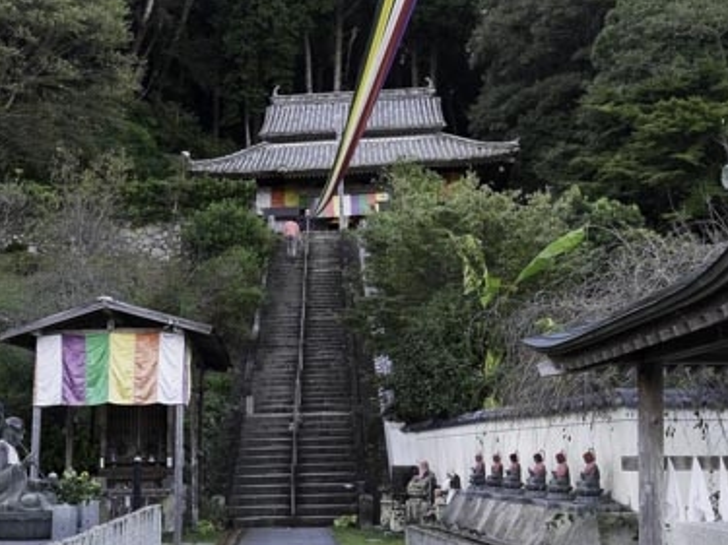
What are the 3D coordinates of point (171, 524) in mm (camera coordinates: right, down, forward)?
(-3406, 4404, 14084)

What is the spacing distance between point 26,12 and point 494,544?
21280mm

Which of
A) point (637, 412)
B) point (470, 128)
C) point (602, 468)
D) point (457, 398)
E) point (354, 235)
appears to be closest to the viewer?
point (637, 412)

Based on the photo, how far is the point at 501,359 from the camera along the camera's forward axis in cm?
1632

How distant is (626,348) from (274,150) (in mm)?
29269

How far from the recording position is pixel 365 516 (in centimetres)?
1639

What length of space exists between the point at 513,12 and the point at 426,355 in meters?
19.2

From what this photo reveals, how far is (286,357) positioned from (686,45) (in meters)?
13.8

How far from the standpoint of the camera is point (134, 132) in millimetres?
31999

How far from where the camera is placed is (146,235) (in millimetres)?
24467

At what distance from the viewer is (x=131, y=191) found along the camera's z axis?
88.8 ft

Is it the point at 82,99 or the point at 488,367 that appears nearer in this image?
the point at 488,367

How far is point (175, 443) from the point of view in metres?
14.2

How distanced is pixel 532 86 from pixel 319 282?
1118 centimetres

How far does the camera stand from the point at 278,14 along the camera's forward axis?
3902 centimetres

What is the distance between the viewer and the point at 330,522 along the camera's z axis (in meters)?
16.2

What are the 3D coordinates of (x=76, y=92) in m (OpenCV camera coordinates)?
(-9.09, -5.64, 25.12)

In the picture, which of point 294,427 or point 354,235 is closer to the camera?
point 294,427

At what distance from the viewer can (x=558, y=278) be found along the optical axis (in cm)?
1699

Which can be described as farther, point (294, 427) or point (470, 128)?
point (470, 128)

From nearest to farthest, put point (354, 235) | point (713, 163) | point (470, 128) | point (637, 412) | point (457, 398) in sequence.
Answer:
point (637, 412) → point (457, 398) → point (713, 163) → point (354, 235) → point (470, 128)

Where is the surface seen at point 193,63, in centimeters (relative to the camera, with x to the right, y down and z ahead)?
(-878, -1053, 4108)

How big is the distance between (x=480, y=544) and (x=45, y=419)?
38.4 feet
